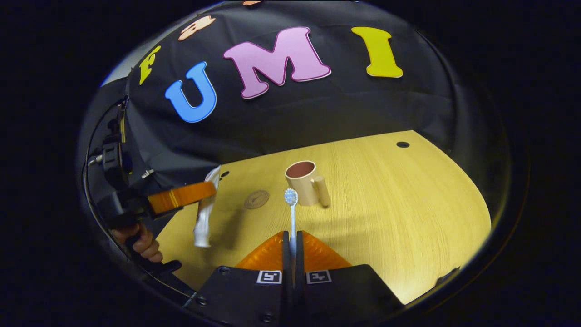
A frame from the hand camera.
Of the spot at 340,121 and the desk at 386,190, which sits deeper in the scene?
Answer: spot at 340,121
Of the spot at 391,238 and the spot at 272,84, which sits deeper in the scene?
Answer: spot at 272,84
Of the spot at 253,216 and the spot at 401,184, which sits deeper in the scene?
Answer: spot at 253,216
